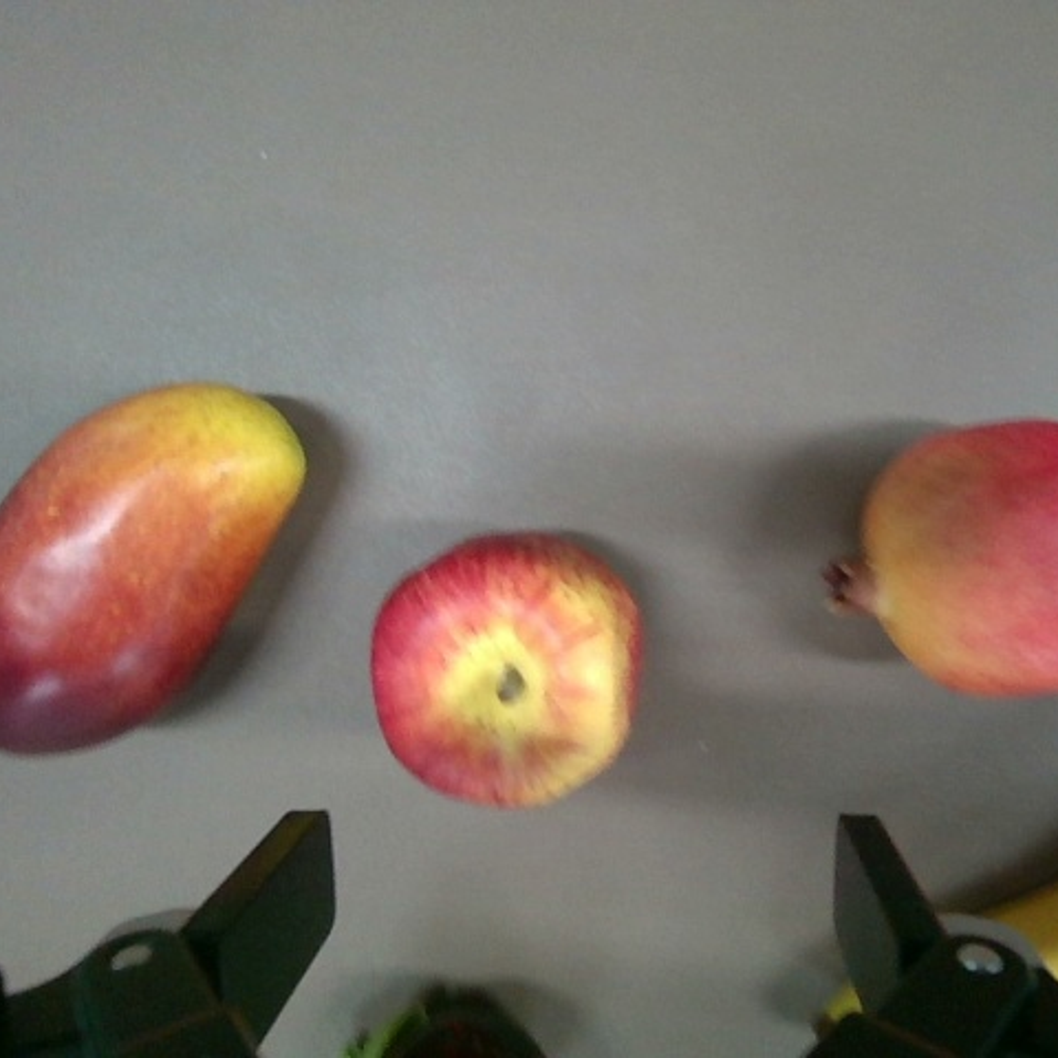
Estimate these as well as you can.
Was the camera aimed too far right to have the pinkish-red fruit near (1019, 567) centred?
no
Which side of the apple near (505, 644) is the inner side, facing the pinkish-red fruit near (1019, 567), in the image, right or left?
right
